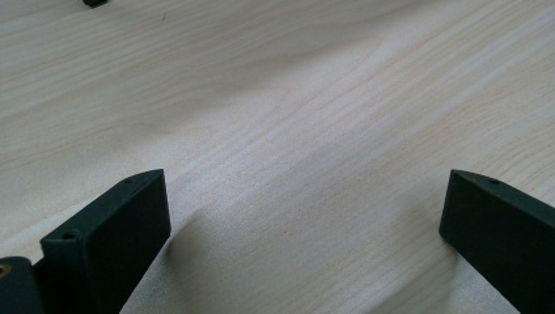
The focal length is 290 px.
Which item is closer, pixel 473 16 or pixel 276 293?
pixel 276 293

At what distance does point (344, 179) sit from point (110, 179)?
0.377 feet

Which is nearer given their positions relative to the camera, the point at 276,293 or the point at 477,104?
the point at 276,293

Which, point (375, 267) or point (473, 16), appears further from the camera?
point (473, 16)

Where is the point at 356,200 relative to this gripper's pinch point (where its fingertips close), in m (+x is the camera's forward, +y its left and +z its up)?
(0.015, -0.026, -0.012)

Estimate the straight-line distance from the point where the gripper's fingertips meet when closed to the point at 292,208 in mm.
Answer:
22

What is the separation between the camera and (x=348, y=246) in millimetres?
119

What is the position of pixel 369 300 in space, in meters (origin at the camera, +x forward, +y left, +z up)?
(0.109, -0.036, -0.055)

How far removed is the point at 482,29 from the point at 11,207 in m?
0.28

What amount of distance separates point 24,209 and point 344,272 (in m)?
0.15

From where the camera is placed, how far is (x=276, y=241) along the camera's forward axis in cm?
12.2

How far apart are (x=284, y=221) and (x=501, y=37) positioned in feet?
0.57

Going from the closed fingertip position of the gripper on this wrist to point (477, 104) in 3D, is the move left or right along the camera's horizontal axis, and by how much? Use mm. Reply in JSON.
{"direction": "right", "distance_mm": 97}

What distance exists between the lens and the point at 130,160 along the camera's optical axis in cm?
14.5

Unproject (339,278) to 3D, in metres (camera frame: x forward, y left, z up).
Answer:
(0.114, -0.025, -0.048)

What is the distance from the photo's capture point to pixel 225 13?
19.7 cm

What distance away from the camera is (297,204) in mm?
129

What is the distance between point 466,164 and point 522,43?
96 mm

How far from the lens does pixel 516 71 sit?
0.522 ft

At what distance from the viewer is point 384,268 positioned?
0.11 metres

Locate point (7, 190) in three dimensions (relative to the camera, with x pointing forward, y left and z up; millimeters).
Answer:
(141, 135, -16)

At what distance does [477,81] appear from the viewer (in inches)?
6.18

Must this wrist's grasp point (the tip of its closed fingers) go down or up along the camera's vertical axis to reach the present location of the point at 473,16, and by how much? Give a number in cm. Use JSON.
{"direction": "up", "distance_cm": 9.9}

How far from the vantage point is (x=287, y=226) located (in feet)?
0.41
